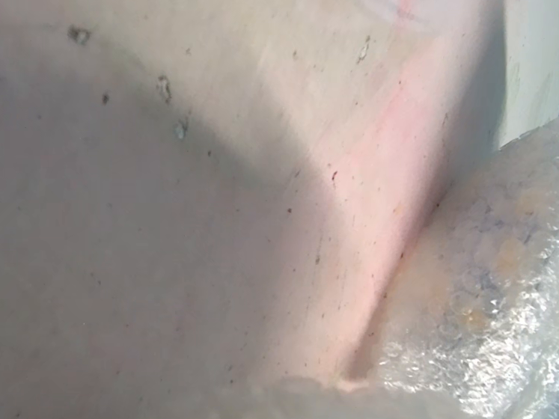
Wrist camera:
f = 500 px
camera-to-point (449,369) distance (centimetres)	22.4
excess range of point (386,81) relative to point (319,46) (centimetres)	4.4
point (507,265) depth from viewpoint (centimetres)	22.6
